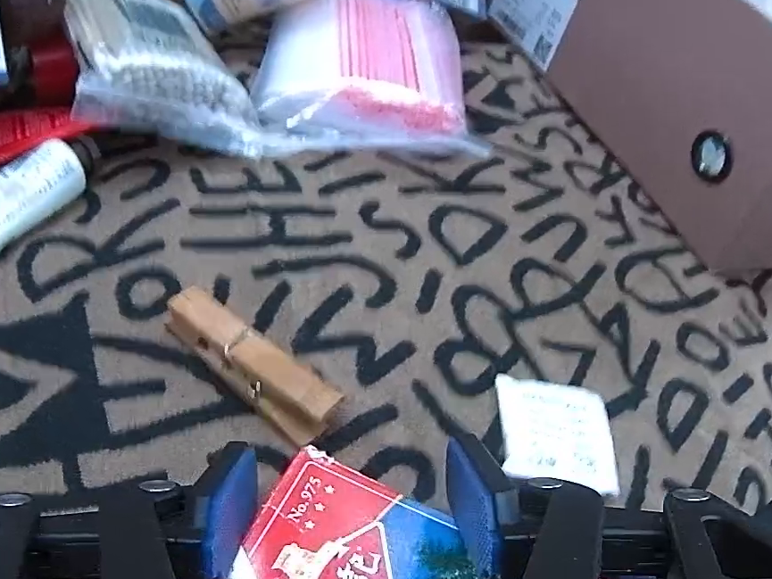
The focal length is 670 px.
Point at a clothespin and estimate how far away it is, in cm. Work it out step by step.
Pixel: (254, 364)
Opposite edges: (168, 302), (332, 430)
Size in the image = sqrt((332 - 168)^2 + (430 - 302)^2) = 208 px
True size: about 6.2 cm
Depth = focal length * true size / size in the image = 670 * 6.2 / 208 = 20.0 cm
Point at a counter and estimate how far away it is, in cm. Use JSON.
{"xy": [410, 248], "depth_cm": 25.3}
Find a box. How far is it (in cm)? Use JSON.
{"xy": [723, 70], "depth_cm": 26.5}
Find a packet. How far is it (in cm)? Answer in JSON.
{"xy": [558, 431], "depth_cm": 20.0}
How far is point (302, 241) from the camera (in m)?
0.242
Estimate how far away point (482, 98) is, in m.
0.357
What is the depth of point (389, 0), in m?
0.328
